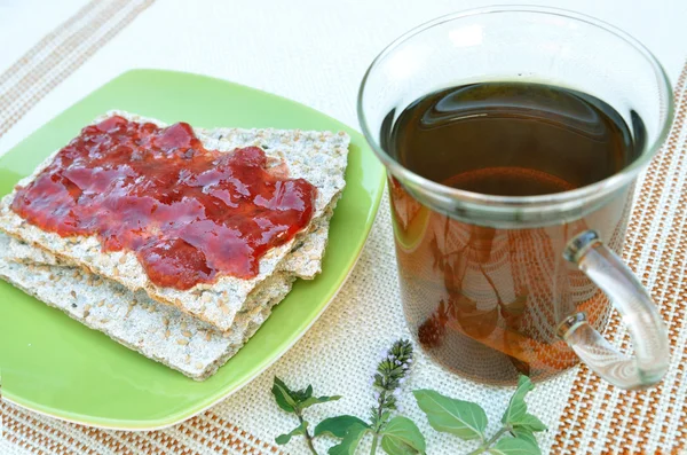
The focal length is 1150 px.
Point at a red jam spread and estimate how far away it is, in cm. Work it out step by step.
Location: (167, 199)
Edges: (18, 188), (309, 220)
Span in the image = √((309 − 18)² + (220 − 188)²) = 293 px
Real span ≈ 10.0 cm
Depth = focal length × real span / span in the image = 1150 × 10.0 / 293 = 39.2 cm
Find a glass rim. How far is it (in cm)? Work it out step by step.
Location: (523, 199)
Edges: (358, 119), (672, 117)
Span in the image = √((672 − 358)² + (119 − 117)²) = 314 px
Real span ≈ 7.8 cm
Depth = focal length × real span / span in the image = 1150 × 7.8 / 314 = 28.6 cm
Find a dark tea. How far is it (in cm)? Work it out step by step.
Location: (498, 266)
Edges: (480, 381), (521, 83)
Span in the image = √((521 − 480)² + (381 − 83)²) = 301 px
Real span ≈ 8.7 cm
Depth = focal length × real span / span in the image = 1150 × 8.7 / 301 = 33.2 cm
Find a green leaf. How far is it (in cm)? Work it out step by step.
Location: (452, 415)
Edges: (412, 392), (483, 430)
Span in the image = √((483 − 412)² + (430 − 392)²) = 81 px
Real span ≈ 2.4 cm
Depth = focal length × real span / span in the image = 1150 × 2.4 / 81 = 34.1 cm
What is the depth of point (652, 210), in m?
0.406
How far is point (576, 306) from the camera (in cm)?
32.8
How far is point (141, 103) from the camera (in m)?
0.472
